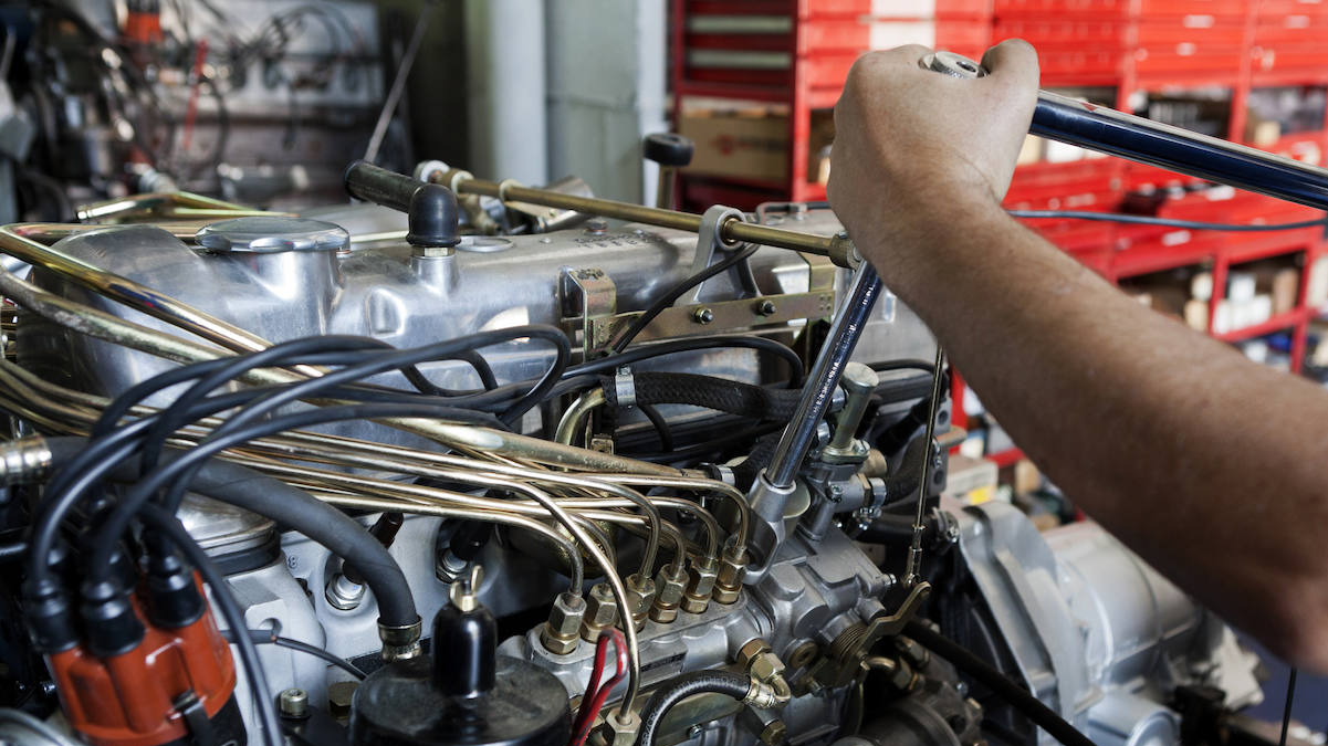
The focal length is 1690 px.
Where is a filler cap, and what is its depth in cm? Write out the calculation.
Pixel: (271, 235)
Edges: (195, 235), (346, 235)
Size in the image = 346 - 195 = 151 px
Physical size ≈ 8.3 cm
Distance = focal length × physical size / size in the image = 1690 × 8.3 / 151 = 92.9 cm
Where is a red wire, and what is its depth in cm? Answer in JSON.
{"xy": [594, 697], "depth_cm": 86.7}
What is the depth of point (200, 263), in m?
0.913
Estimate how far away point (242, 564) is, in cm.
89.0
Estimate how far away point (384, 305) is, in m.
0.988
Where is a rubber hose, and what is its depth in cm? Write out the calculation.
Pixel: (291, 517)
Edges: (51, 435), (409, 585)
Size in the image = √((409 - 51)² + (585 - 435)²) = 388 px
Physical size ≈ 19.1 cm
Distance = focal length × physical size / size in the image = 1690 × 19.1 / 388 = 83.2 cm
